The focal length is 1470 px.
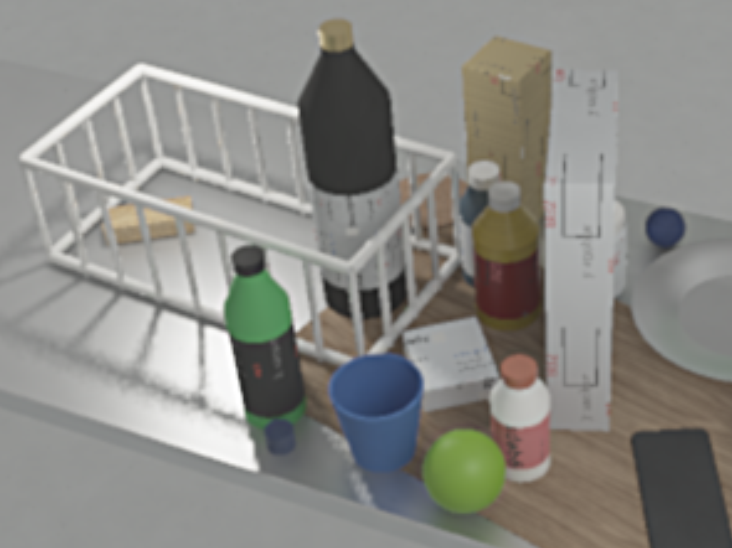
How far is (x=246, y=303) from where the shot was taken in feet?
4.21

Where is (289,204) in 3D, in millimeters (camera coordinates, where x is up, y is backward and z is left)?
(77, -1623, 84)

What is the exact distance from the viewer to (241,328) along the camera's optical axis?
4.244 ft

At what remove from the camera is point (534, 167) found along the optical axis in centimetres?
152.9

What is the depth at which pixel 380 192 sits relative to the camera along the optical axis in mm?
1389

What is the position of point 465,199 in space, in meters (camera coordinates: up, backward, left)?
(0.074, -1.447, -0.098)

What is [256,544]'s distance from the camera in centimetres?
244.3

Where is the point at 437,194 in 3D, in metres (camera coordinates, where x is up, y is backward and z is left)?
(0.088, -1.623, -0.080)

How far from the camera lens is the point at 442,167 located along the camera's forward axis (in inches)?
56.44

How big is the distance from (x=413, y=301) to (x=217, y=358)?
20.1 centimetres

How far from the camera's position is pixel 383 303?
4.621 feet

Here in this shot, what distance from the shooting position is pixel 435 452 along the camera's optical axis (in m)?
1.24

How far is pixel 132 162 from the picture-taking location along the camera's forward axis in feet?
5.45
